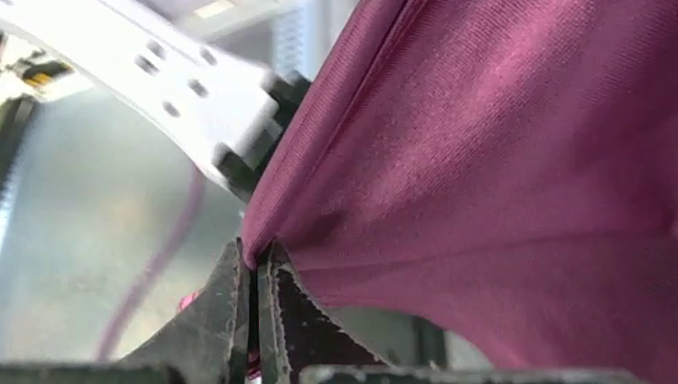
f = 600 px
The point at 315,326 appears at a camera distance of 9.1 cm.
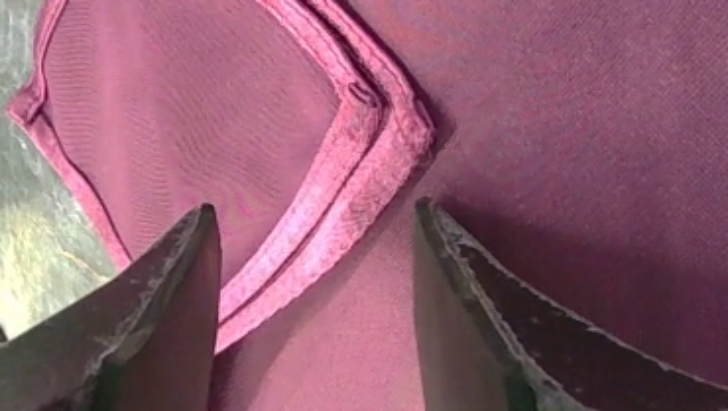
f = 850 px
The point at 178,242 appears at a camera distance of 12.2 cm.
